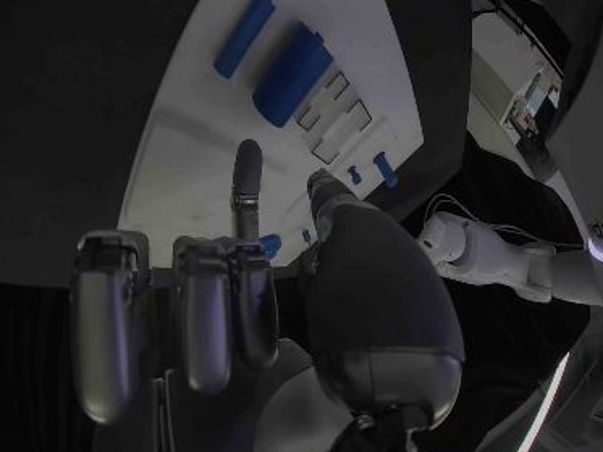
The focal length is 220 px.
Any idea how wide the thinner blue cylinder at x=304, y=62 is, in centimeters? 2.9
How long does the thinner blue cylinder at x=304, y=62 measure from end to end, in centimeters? 6.0
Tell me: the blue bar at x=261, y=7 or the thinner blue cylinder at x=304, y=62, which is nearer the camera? blue bar
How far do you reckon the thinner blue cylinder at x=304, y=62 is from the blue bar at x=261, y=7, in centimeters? 4.1
